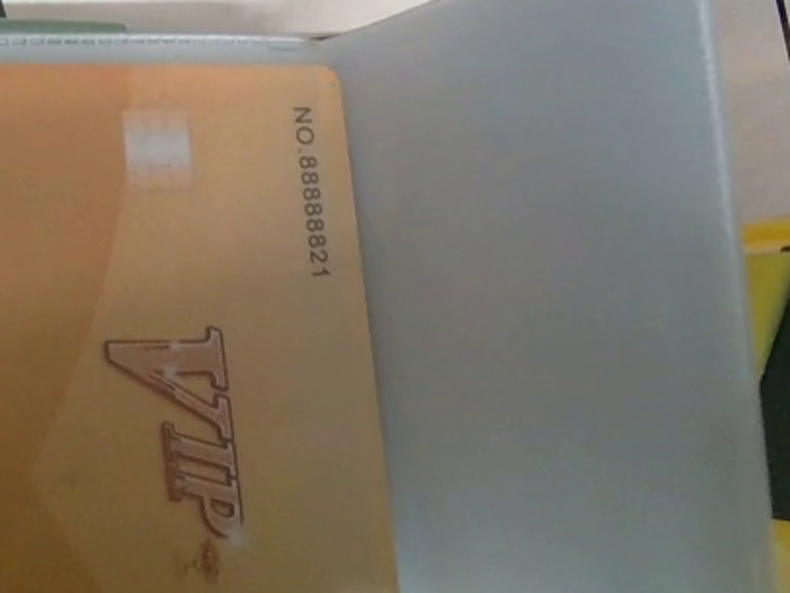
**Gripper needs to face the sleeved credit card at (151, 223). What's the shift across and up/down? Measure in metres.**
0.025 metres to the left and 0.034 metres up

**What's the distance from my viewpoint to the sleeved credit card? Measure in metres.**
Around 0.101 metres

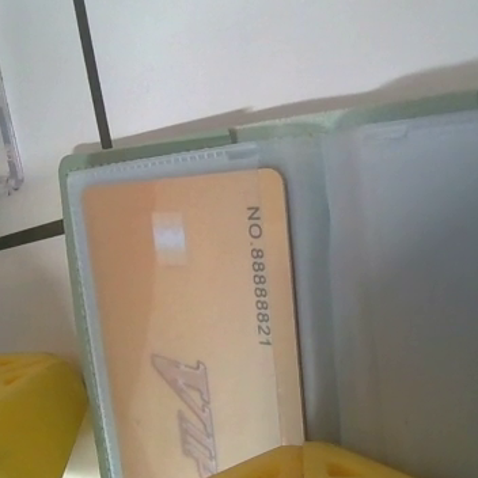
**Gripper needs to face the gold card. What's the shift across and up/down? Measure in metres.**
0.022 metres to the left and 0.032 metres up

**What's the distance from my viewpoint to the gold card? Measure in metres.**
Around 0.100 metres

